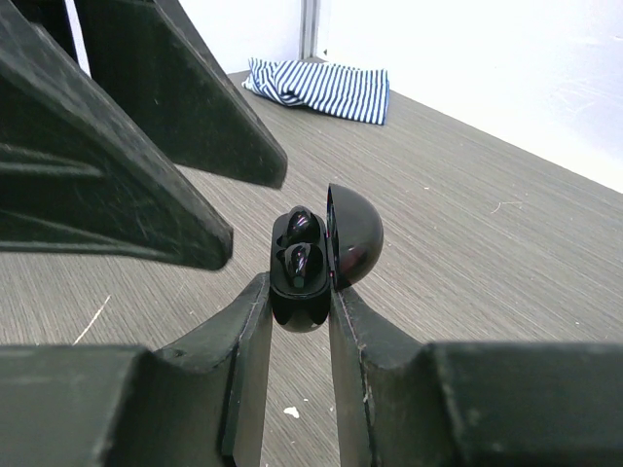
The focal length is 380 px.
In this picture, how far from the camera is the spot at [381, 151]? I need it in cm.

53.4 cm

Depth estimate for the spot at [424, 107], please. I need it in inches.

26.0 in

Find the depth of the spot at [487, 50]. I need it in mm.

584 mm

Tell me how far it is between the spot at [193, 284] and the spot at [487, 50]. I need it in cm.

56.1 cm

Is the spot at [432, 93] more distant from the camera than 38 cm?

yes

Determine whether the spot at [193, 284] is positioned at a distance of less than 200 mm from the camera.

no

